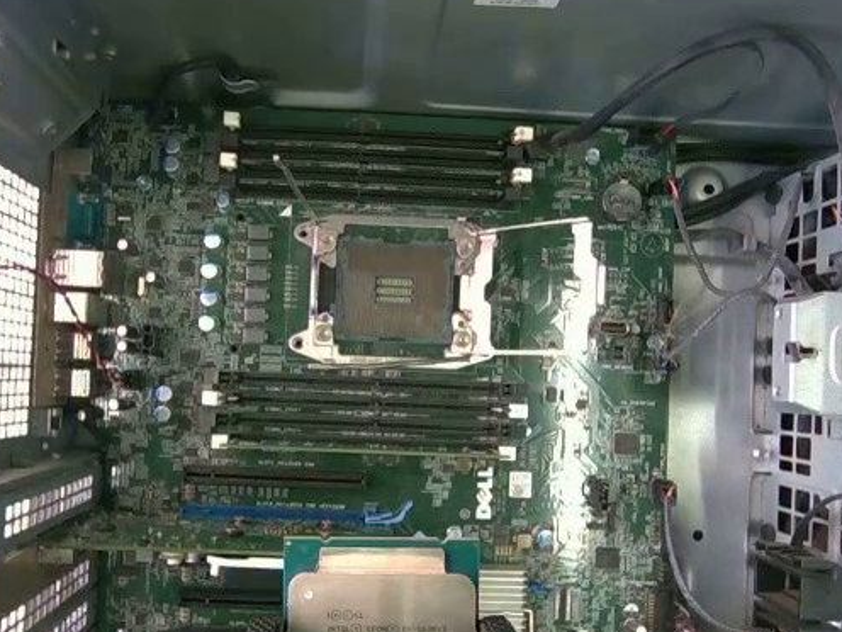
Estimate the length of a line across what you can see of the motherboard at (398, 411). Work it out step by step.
Physical span ≈ 29.7 cm
Edge pixels: (81, 409), (666, 413)
Apparent span = √((666 − 81)² + (413 − 409)²) = 585 px
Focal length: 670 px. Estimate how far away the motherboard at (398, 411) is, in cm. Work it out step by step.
Depth = focal length × physical span / apparent span = 670 × 29.7 / 585 = 34.0 cm
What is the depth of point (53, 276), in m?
0.310
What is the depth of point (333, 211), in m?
0.340
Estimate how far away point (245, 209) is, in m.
0.340
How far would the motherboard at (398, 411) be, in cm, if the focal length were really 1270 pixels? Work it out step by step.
Depth = focal length × physical span / apparent span = 1270 × 29.7 / 585 = 64.5 cm
